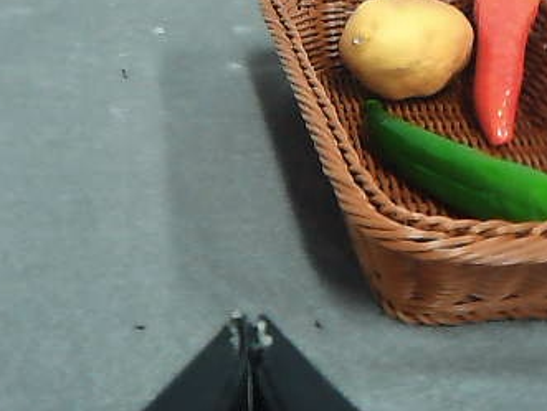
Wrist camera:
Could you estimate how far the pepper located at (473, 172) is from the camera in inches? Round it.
14 inches

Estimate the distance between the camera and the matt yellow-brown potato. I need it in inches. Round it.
17 inches

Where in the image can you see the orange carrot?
(503, 47)

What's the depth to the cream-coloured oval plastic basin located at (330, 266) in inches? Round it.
can't see any cream-coloured oval plastic basin

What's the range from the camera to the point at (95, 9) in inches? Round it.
23 inches

